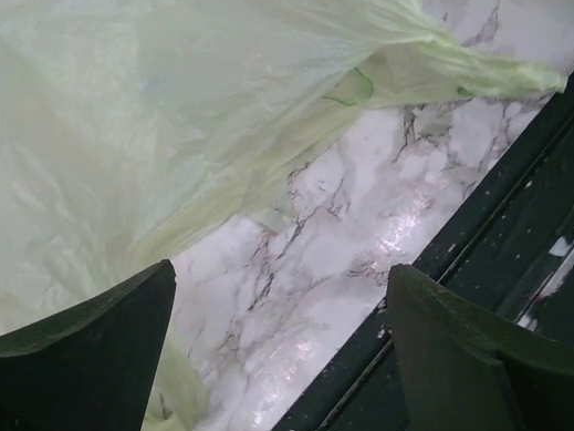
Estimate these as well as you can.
the surface at (268, 171) depth from viewpoint:
30.9 centimeters
depth of the surface at (63, 209):
21.3 centimeters
the surface at (445, 100) depth (from camera):
33.3 centimeters
the surface at (80, 265) vs the surface at (19, 2) nearer:
the surface at (80, 265)
